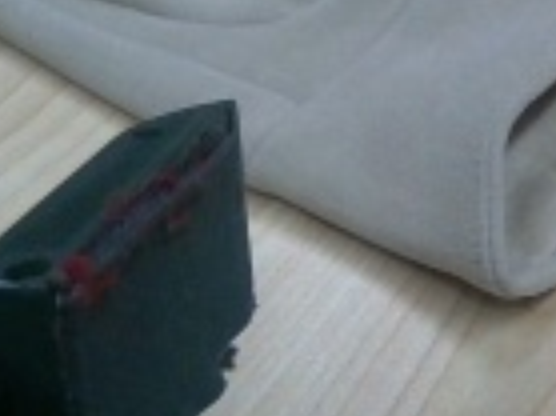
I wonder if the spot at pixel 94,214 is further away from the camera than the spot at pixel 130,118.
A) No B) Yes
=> A
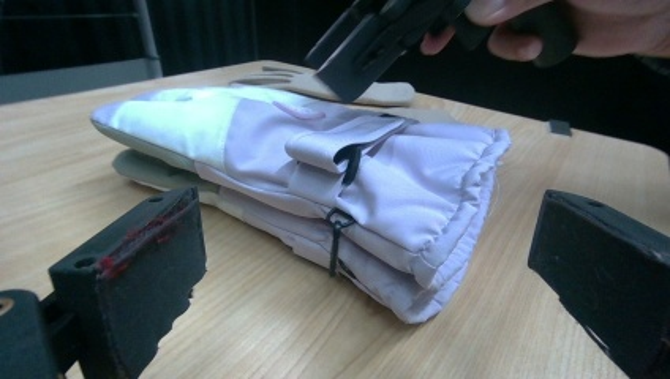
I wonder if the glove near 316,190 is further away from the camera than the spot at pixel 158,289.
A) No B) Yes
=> B
